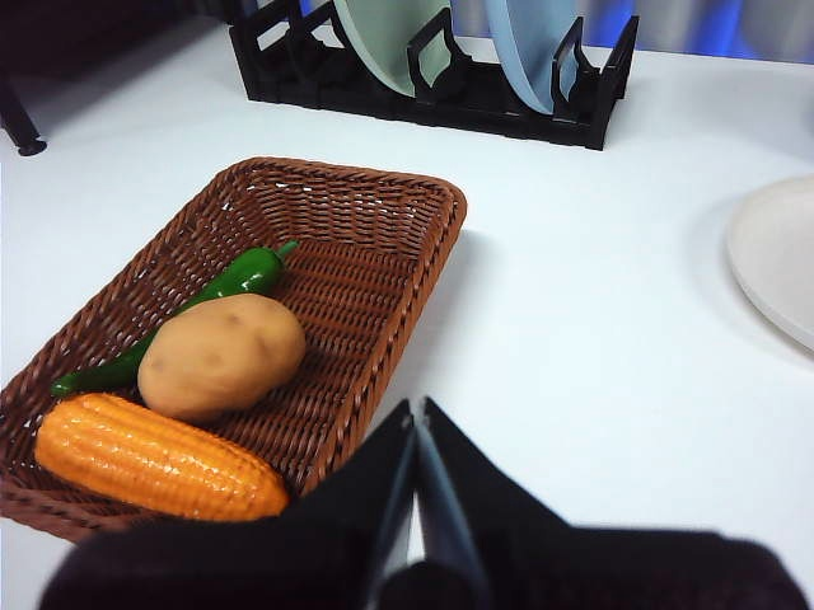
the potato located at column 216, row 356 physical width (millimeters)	88
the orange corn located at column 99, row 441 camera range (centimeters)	28.0
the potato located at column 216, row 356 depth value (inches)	11.8
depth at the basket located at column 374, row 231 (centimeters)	42.8
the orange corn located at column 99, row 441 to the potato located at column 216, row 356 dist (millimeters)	66
